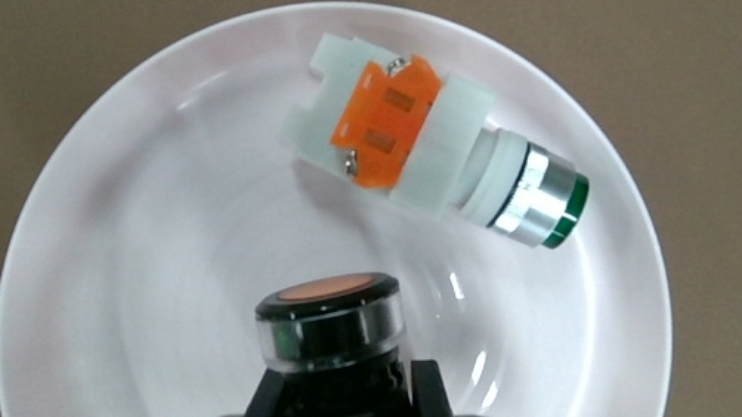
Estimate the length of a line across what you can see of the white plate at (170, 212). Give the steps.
Real size ≈ 17.6 cm
Opposite edges: (10, 248), (652, 231)
Size in the image = √((652 - 10)² + (248 - 231)²) = 642 px
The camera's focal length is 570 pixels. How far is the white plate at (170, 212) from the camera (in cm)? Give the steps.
Distance from the camera = focal length × real size / size in the image = 570 × 17.6 / 642 = 15.6 cm
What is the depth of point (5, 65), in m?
0.171
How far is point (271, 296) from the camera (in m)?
0.141
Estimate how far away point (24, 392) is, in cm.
15.7
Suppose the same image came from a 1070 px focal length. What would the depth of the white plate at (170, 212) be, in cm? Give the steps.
Distance from the camera = focal length × real size / size in the image = 1070 × 17.6 / 642 = 29.3 cm
